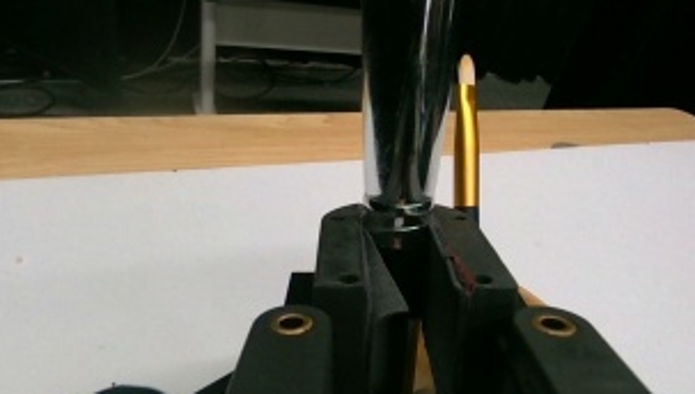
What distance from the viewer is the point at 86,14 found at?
4.375 feet

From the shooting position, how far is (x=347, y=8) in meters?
1.620

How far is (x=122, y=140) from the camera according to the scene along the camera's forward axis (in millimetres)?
332

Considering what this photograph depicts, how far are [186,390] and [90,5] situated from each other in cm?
141.1

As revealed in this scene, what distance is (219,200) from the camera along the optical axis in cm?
27.8

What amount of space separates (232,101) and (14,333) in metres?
1.664

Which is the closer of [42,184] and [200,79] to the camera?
[42,184]

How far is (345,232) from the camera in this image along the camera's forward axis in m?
0.097

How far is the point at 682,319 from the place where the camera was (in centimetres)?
27.1

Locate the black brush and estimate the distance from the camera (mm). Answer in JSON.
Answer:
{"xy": [411, 88], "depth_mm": 91}

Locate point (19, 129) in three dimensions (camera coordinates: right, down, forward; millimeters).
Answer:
(-213, -44, 323)

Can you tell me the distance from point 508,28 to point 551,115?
6.444ft

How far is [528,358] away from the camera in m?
0.065

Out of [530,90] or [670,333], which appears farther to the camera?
[530,90]

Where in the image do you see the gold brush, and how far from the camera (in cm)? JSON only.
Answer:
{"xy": [466, 138], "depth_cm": 13.7}

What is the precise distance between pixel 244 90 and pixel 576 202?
1.672 metres

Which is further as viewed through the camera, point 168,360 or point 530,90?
point 530,90

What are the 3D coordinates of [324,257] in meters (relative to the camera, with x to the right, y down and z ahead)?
(-0.004, 0.011, 0.086)

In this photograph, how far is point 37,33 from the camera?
1.387 metres
